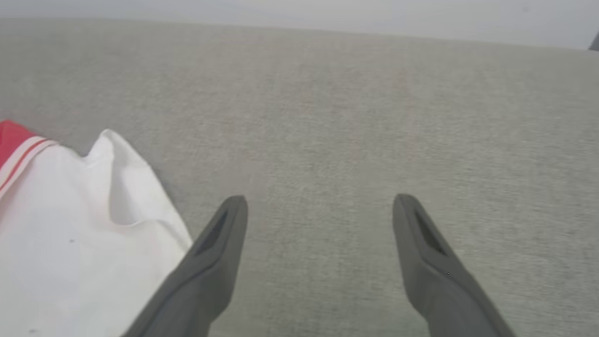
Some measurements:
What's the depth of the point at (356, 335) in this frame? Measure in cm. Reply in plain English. It's 18.0 centimeters away.
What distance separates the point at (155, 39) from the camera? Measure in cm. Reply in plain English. It's about 35.0 centimeters away.
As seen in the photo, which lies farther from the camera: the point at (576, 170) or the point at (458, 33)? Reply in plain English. The point at (458, 33) is farther.
